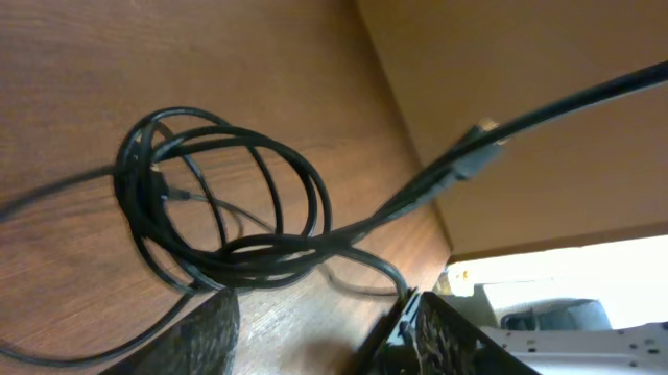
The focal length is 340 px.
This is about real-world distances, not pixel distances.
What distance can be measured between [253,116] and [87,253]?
0.275 m

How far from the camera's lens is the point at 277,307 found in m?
0.418

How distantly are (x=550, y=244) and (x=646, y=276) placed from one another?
57.71 inches

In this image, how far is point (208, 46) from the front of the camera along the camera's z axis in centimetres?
45.8

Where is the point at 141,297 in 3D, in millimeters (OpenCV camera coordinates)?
(-173, 98, 302)

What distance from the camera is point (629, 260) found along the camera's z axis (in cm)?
179.9

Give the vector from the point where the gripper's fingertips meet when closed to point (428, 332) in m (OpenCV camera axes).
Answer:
(0.025, 0.004, -0.008)

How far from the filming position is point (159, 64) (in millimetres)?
389

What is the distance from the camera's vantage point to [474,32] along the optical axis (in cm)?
84.7

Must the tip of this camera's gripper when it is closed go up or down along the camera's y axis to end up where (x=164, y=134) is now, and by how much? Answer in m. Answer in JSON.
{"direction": "up", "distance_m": 0.091}

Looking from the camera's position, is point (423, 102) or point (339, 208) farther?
point (423, 102)

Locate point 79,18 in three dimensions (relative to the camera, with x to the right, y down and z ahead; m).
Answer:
(-0.253, -0.169, 0.333)

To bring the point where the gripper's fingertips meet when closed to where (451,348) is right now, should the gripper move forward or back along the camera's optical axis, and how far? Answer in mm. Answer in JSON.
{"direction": "back", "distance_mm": 24}

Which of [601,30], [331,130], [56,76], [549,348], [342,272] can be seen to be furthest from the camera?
[601,30]

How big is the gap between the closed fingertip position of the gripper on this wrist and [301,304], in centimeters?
37.9

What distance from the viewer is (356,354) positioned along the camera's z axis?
0.510m

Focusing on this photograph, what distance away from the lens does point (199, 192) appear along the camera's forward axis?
0.381m

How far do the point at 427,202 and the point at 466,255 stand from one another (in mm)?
205

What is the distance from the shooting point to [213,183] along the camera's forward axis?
398 millimetres

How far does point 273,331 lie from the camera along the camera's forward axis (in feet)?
1.323

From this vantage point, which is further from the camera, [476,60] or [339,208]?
[476,60]

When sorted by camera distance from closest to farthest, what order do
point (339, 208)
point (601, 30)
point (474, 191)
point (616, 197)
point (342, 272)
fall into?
1. point (342, 272)
2. point (339, 208)
3. point (601, 30)
4. point (616, 197)
5. point (474, 191)

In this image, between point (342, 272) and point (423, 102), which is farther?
point (423, 102)

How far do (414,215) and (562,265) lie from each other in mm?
1724

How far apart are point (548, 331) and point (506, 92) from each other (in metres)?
0.627

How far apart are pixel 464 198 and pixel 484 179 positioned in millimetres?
76

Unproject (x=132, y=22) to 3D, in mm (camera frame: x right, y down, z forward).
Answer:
(-228, -187, 377)
